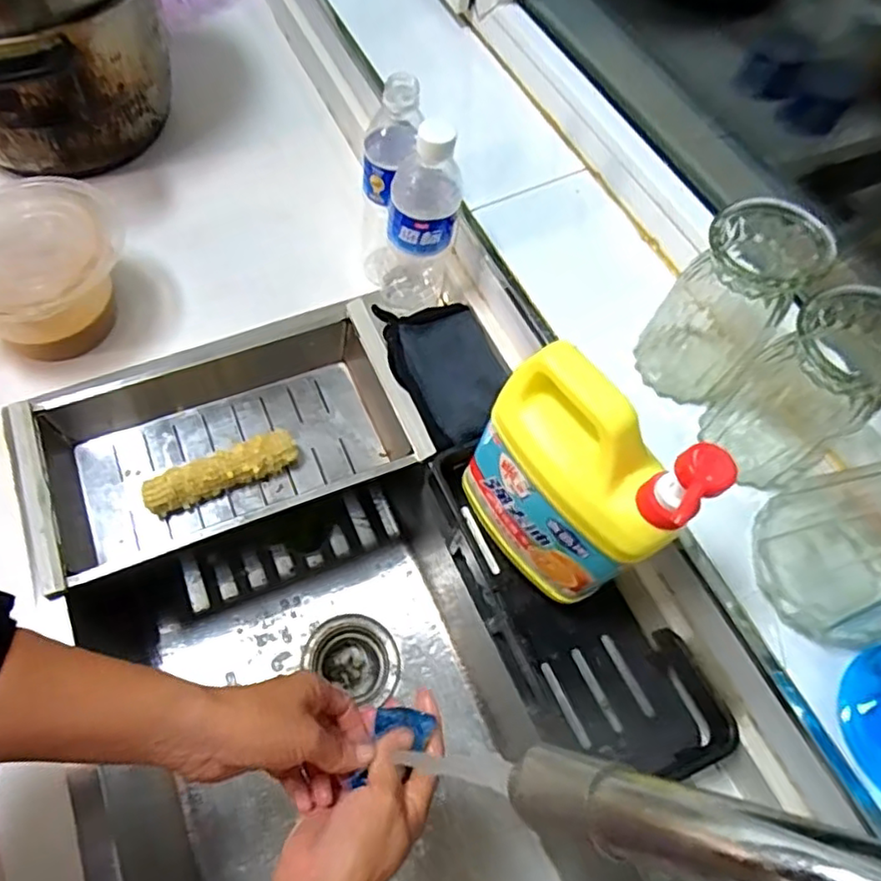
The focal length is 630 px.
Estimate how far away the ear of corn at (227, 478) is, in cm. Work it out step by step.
Endpoints: (143, 504), (297, 445)
Physical span ≈ 16.9 cm
Span in the image = √((297 − 143)² + (504 − 445)²) = 165 px
Depth = focal length × physical span / span in the image = 630 × 16.9 / 165 = 64.5 cm
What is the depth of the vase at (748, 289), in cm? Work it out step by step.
Endpoints: (804, 208), (648, 388)
Physical span ≈ 17.9 cm
Span in the image = √((804 − 648)² + (388 − 208)²) = 238 px
Depth = focal length × physical span / span in the image = 630 × 17.9 / 238 = 47.4 cm
